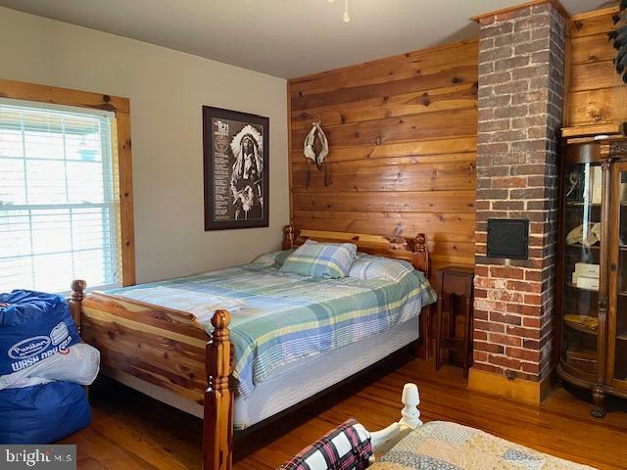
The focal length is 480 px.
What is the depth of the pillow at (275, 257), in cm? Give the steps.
Edge pixels: (252, 261), (288, 256)
True span ≈ 33.2 cm
Apparent span = √((288 - 252)² + (261 - 256)²) = 36 px
Depth = focal length · true span / apparent span = 480 · 33.2 / 36 = 442.7 cm
